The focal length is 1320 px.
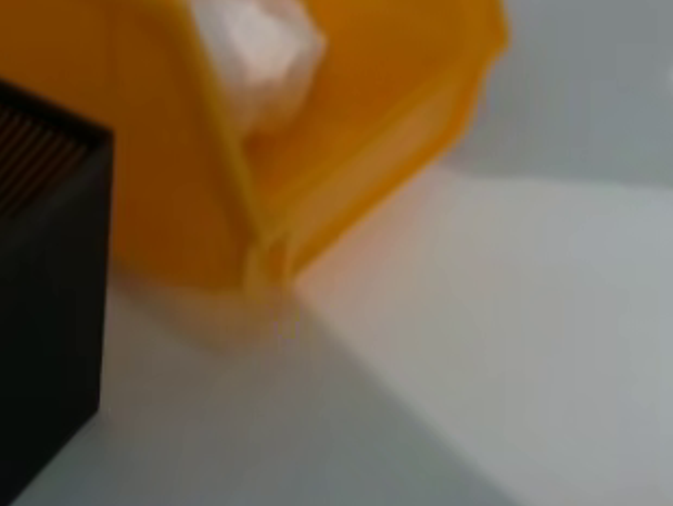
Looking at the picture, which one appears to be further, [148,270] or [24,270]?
[148,270]

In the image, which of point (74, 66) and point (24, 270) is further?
point (74, 66)

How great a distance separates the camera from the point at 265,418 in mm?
391

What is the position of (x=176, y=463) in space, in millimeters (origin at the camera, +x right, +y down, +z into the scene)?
(-45, 60, 373)

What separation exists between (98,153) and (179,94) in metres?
0.053

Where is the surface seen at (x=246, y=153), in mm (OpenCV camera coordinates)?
(-32, -35, 468)

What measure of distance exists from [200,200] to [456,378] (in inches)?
4.09

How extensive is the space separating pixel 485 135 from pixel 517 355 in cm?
11.1

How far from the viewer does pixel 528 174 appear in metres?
0.495

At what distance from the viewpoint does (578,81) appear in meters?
0.543

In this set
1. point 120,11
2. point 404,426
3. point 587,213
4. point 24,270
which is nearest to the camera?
point 24,270

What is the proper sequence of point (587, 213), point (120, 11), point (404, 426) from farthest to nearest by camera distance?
1. point (587, 213)
2. point (404, 426)
3. point (120, 11)

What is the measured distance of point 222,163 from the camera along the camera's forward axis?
0.353 metres

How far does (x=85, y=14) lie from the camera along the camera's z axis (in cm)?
35.2

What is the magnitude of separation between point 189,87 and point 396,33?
126 millimetres

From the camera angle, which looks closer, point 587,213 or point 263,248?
point 263,248

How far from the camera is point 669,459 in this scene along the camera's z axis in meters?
0.407

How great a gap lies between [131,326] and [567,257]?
0.154 metres

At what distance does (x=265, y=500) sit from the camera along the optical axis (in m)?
0.369

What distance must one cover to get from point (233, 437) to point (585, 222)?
164 millimetres

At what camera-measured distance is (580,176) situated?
49.9cm

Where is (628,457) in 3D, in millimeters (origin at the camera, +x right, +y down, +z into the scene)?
(86, 61, 405)

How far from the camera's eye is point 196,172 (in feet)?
1.190
